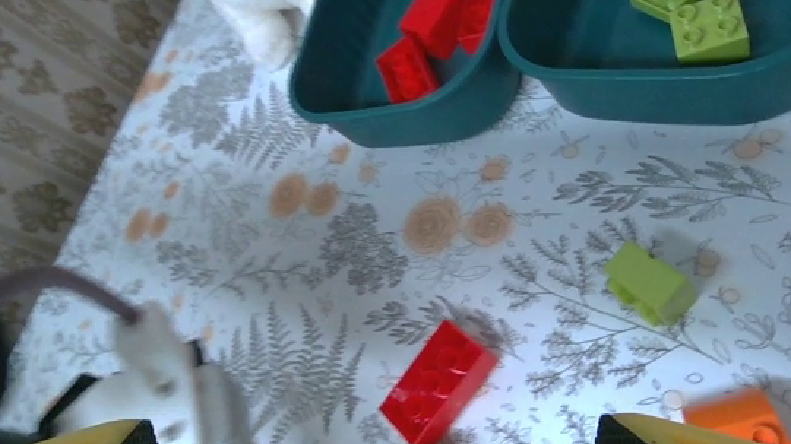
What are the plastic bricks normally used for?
They are toy building blocks, normally clicked together to make things.

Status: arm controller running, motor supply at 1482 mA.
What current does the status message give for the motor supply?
1482 mA

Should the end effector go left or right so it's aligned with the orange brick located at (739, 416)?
Right, judging by the image.

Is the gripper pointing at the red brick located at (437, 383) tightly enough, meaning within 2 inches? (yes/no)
no

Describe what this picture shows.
Red, lime green and orange toy bricks lie on a white cloth with a grey and orange plant print, with more red and green bricks in two dark teal containers at the top.

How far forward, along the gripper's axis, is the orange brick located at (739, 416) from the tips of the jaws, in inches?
3.8 inches more.

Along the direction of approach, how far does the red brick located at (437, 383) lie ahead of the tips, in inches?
About 6.7 inches along the axis.

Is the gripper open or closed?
The gripper looks open, with its two yellow-tipped fingers far apart at the bottom of the view.

